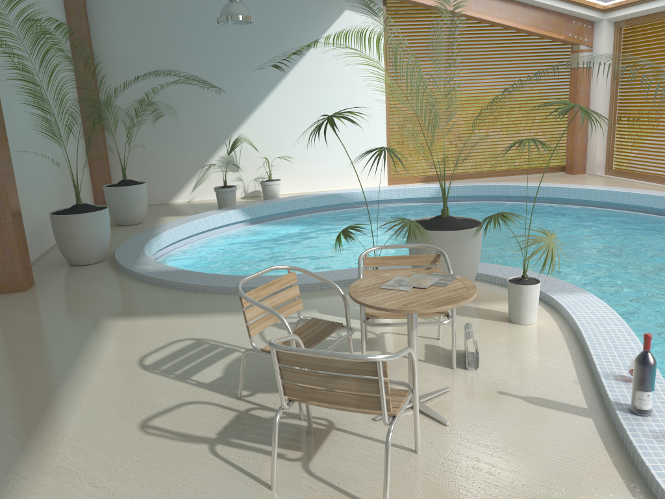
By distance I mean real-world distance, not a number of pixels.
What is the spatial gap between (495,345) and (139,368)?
252 cm

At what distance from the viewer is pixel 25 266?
6.02 metres

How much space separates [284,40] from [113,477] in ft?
31.3

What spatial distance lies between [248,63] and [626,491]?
9.93 m

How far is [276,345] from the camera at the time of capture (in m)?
2.50

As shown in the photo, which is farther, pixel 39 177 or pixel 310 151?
pixel 310 151

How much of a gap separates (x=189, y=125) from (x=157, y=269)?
5.42 metres

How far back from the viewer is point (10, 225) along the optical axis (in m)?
5.80

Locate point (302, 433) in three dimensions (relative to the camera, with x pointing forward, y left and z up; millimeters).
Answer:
(3136, 161, -999)

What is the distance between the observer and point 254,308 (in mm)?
3431

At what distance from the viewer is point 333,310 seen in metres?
4.96

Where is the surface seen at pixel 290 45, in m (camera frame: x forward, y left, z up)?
(10.94, 0.80, 3.88)

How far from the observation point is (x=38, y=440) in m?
3.20

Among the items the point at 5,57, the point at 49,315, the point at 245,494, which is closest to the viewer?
the point at 245,494

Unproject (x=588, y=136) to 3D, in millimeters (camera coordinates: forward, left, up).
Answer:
(12121, -5392, 2371)

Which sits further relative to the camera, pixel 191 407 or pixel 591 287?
pixel 591 287

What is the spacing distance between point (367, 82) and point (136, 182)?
4914 mm

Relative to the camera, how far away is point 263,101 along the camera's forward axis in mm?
11087

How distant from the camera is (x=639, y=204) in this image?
368 inches

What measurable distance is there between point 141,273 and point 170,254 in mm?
2185

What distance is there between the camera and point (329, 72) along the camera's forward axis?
11.2 m

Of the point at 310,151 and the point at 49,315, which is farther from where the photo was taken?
the point at 310,151

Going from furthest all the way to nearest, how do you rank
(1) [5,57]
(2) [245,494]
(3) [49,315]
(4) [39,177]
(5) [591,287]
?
(4) [39,177] > (1) [5,57] > (5) [591,287] > (3) [49,315] > (2) [245,494]
